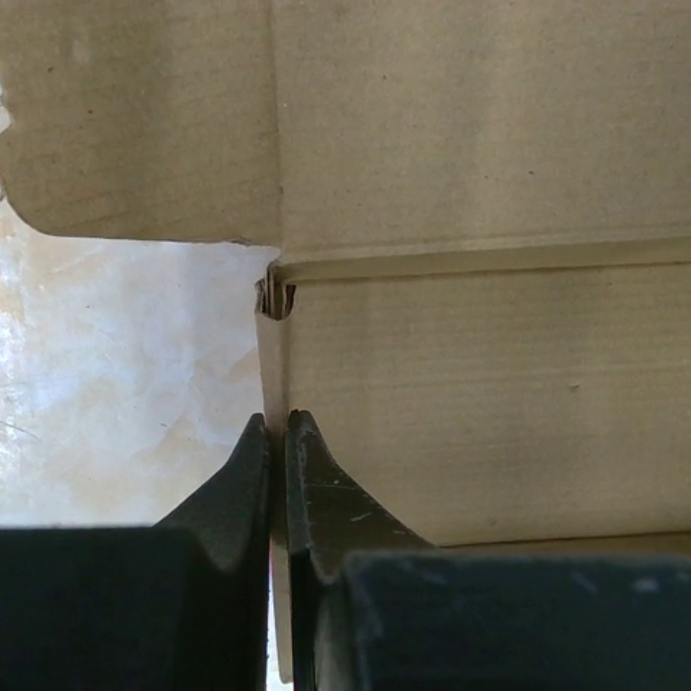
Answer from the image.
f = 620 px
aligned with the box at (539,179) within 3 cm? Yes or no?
no
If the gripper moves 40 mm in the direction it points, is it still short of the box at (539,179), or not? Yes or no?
no
